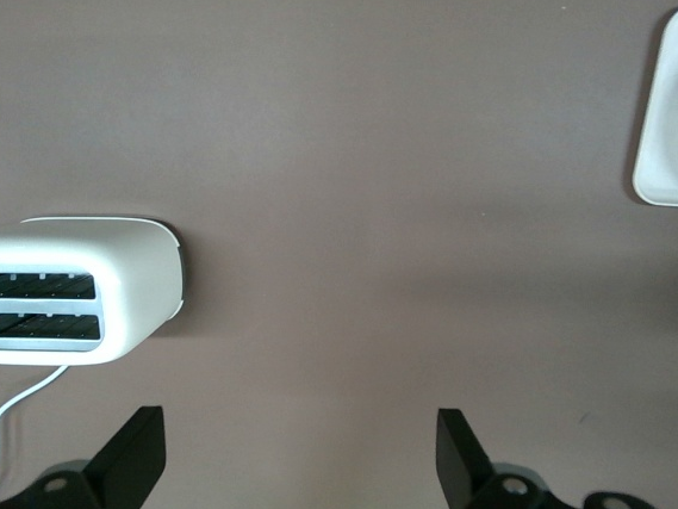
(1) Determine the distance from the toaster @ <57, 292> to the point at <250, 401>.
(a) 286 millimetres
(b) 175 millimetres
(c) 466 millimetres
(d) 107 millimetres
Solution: a
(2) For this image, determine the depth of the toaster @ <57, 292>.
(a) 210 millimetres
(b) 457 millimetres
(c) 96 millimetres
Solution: b
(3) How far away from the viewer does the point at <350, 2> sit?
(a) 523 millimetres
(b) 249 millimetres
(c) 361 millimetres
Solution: a
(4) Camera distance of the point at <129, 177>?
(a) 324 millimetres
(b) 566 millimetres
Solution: b
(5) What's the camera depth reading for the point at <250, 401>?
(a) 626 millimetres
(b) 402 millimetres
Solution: a
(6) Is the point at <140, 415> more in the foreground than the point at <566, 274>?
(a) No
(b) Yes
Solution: b
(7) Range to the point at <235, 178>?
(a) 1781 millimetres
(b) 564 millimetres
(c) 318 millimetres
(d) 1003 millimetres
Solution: b
